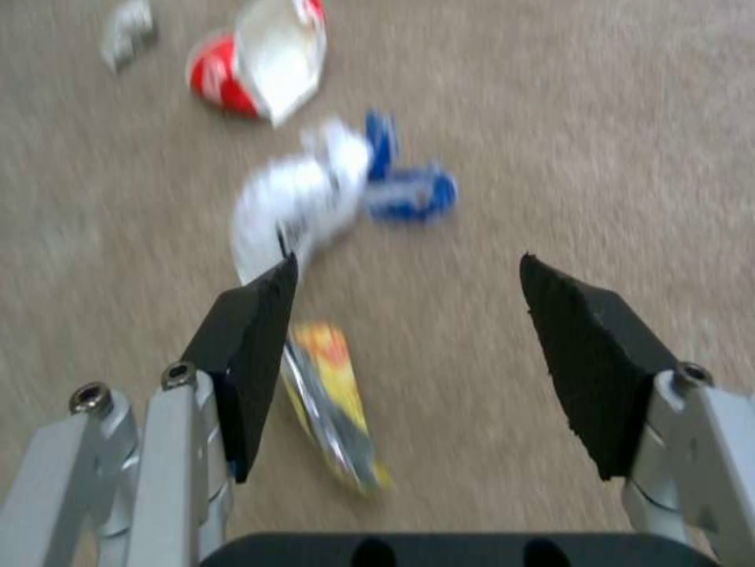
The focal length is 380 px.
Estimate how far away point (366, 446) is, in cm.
23.6
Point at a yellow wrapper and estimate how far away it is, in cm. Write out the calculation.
Position in the image: (334, 410)
Edges: (299, 421), (361, 401)
Size in the image = √((361 - 299)² + (421 - 401)²) = 65 px
True size ≈ 4.2 cm
Depth = focal length · true size / size in the image = 380 · 4.2 / 65 = 24.6 cm
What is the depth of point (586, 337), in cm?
9.9
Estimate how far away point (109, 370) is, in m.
0.277
